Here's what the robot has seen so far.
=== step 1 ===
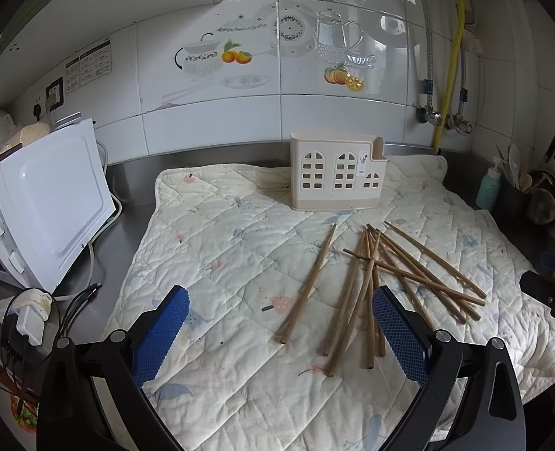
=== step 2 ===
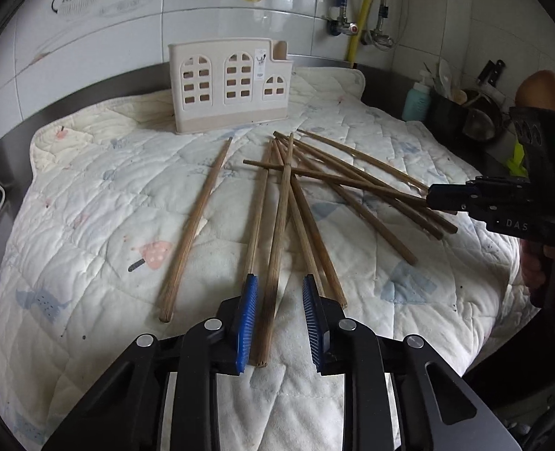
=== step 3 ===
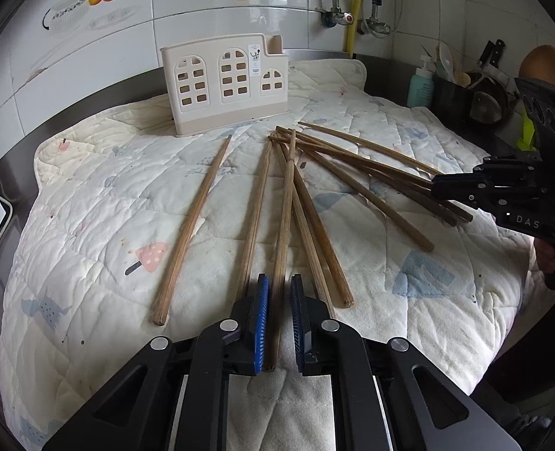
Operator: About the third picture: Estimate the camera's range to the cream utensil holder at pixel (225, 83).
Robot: 0.27 metres
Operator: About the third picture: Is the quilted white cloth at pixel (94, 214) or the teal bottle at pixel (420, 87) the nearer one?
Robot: the quilted white cloth
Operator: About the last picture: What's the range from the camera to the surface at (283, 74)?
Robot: 0.31 metres
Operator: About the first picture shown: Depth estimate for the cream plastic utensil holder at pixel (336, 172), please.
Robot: 0.41 metres
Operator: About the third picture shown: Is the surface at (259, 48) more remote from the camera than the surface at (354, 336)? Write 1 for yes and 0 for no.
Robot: 1
